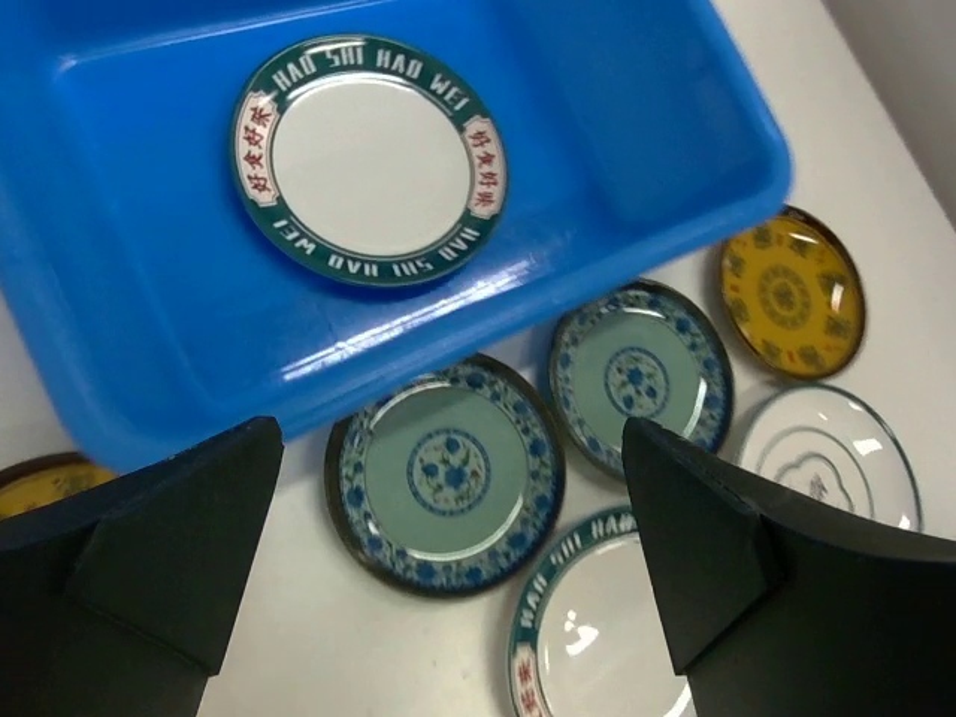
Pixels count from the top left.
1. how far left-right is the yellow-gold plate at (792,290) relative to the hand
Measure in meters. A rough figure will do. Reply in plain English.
The lateral shift required before the jaws line up with the yellow-gold plate at (792,290) is 0.27 m to the right.
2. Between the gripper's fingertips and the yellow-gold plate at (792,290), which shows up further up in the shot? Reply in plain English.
The yellow-gold plate at (792,290) is further up in the shot.
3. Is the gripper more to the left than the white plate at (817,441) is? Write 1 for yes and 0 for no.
1
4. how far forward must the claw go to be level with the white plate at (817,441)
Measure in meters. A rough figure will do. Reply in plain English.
For the fingertips to be even with the white plate at (817,441), the arm must advance 0.16 m.
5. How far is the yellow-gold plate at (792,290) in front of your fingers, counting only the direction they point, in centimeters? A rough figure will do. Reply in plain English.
Depth-wise, along the approach, the yellow-gold plate at (792,290) lies in front of the fingers by 27 cm.
